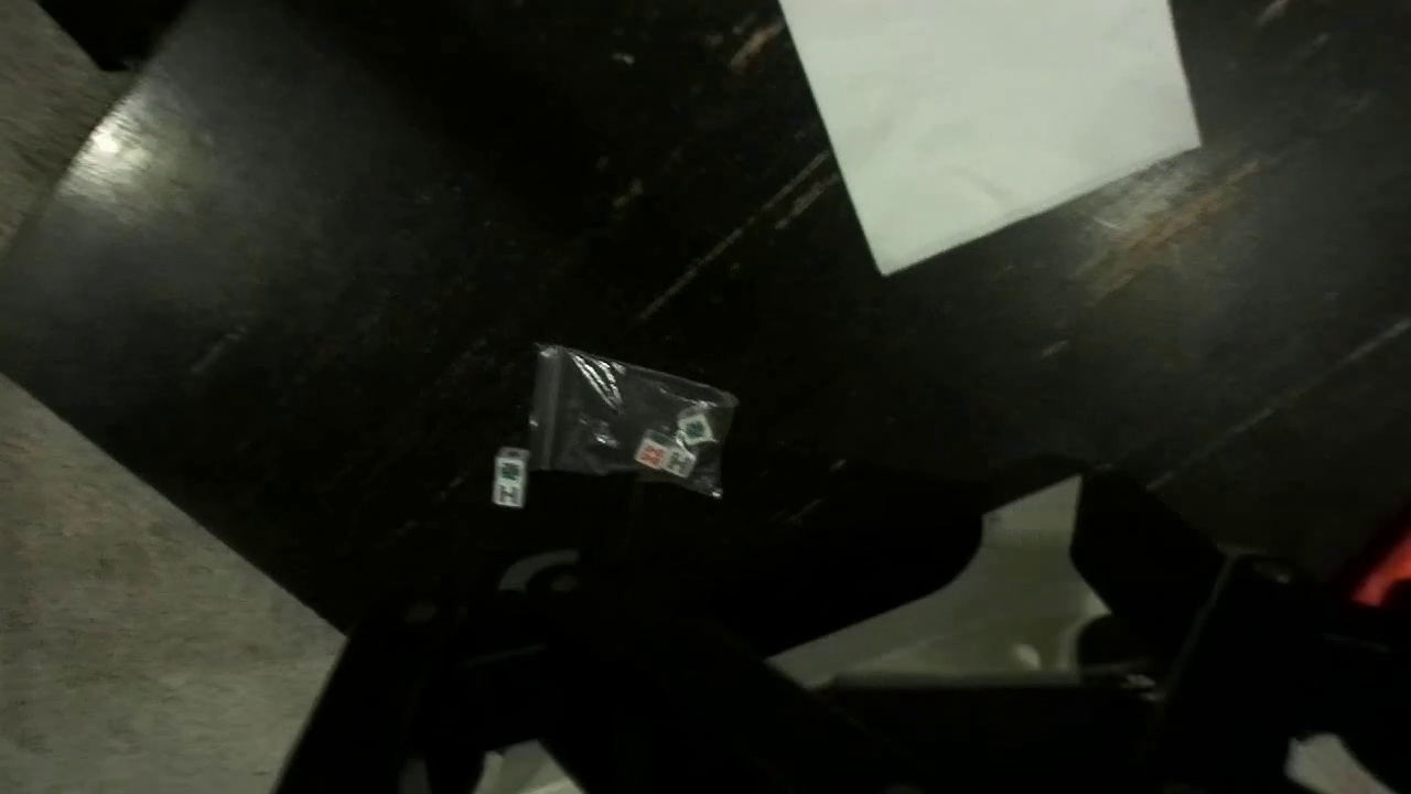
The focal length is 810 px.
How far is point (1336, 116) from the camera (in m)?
0.40
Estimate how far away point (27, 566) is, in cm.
109.3
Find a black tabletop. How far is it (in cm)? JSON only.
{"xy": [386, 275], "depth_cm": 45.3}
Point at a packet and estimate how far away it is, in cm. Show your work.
Pixel: (635, 424)
Edge pixels: (531, 406), (726, 435)
Span in the image = √((726 - 531)² + (435 - 406)²) = 197 px
Physical span ≈ 11.6 cm
Depth = focal length · physical span / span in the image = 810 · 11.6 / 197 = 47.7 cm
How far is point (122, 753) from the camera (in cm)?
122.6
